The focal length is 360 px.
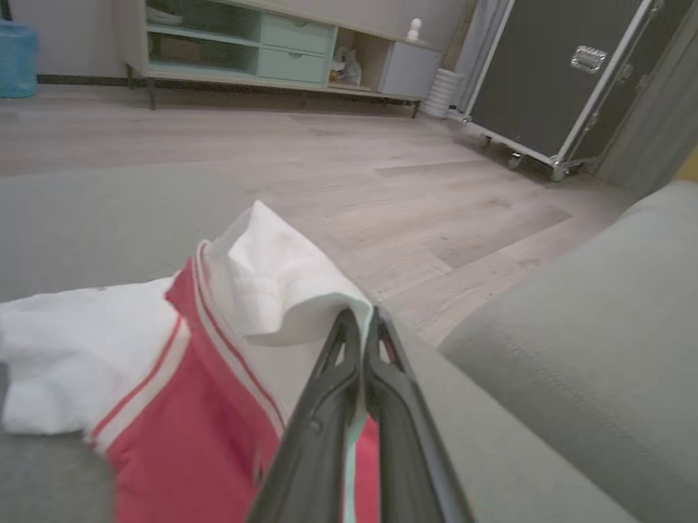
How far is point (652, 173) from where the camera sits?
265.4cm

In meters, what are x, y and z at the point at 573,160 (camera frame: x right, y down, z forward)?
(1.444, -0.649, 2.297)

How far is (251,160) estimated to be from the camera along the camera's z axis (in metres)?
1.505

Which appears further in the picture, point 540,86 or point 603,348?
point 540,86

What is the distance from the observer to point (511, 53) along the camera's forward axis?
87.05 inches

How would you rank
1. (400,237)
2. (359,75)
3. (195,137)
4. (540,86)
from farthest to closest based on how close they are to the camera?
(359,75) > (540,86) > (195,137) > (400,237)

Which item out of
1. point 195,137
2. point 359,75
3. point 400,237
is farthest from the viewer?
point 359,75

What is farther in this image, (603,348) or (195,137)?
(195,137)

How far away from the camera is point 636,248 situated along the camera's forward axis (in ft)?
2.388

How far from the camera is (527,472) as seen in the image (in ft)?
0.790

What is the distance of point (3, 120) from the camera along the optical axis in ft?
4.318

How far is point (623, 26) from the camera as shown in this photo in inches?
70.35

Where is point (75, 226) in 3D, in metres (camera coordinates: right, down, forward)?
(-0.256, -0.033, 0.341)

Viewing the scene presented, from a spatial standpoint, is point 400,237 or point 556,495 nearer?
point 556,495

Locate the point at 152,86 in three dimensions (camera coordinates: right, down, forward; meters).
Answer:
(-0.888, -0.788, 1.682)

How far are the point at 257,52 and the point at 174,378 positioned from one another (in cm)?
201.6

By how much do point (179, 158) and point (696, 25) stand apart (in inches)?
132.18

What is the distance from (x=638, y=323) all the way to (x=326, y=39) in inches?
83.08

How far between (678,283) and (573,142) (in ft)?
5.918

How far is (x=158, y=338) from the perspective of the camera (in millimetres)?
247

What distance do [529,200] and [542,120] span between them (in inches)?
22.47

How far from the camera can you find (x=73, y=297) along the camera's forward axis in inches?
10.40

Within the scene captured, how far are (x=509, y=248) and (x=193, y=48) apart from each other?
177.3 centimetres
